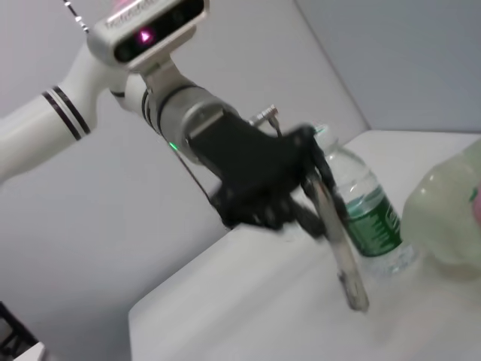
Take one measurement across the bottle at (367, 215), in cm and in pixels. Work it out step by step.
Actual size ≈ 18.0 cm
Opposite edges: (323, 125), (395, 272)
Size in the image = √((395 − 323)² + (272 − 125)²) = 164 px
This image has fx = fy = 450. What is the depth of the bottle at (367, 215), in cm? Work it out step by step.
Depth = focal length × actual size ÷ size in the image = 450 × 18.0 ÷ 164 = 49.4 cm
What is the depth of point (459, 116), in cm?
67.6
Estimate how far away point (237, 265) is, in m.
0.742
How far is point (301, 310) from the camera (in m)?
0.540
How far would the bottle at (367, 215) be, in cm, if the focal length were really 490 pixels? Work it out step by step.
Depth = focal length × actual size ÷ size in the image = 490 × 18.0 ÷ 164 = 53.8 cm
